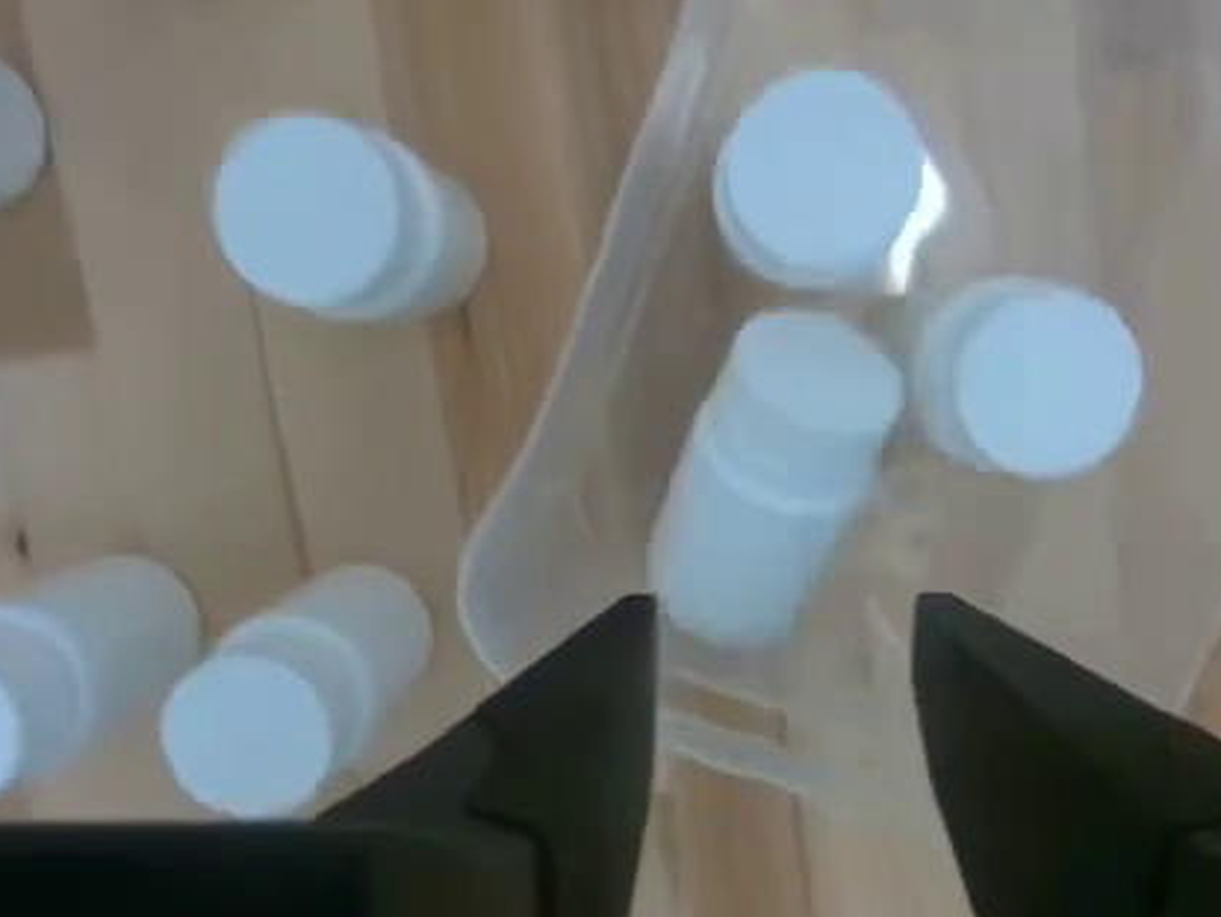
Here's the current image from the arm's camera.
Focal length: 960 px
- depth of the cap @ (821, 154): 6.8 in.
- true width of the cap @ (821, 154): 1.4 in.
